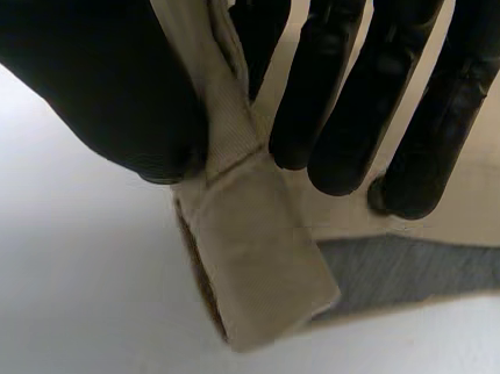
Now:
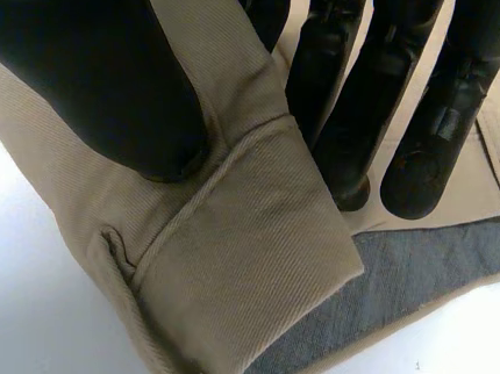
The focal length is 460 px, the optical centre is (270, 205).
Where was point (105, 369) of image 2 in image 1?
[188, 281]
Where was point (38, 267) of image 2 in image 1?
[158, 199]
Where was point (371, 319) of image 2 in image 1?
[388, 297]
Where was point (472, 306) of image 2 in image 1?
[476, 309]
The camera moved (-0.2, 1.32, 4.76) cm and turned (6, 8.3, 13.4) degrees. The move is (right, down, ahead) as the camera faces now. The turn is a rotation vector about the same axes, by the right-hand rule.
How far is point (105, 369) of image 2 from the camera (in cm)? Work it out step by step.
In image 1: (188, 281)
Lens distortion: small
Corrected for the turn = (188, 281) rotated by (-6, -8.3, -13.4) degrees = (142, 361)
Disparity in x = 142 - 105 = 37 px
Pixels from centre = 142 - 270 = -128 px
Depth = (focal length * move right - pixels from centre * move ahead) / disparity = (460 * (-0.2) - (-128) * 4.76) / 37 = (-92 - (-609.28)) / 37 = 517.28 / 37 = 14.0 cm
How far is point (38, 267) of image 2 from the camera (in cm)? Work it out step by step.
In image 1: (158, 199)
Lens distortion: small
Corrected for the turn = (158, 199) rotated by (-6, -8.3, -13.4) degrees = (91, 284)
Disparity in x = 91 - 38 = 53 px
Pixels from centre = 91 - 270 = -179 px
Depth = (focal length * move right - pixels from centre * move ahead) / disparity = (460 * (-0.2) - (-179) * 4.76) / 53 = (-92 - (-852.04)) / 53 = 760.04 / 53 = 14.3 cm
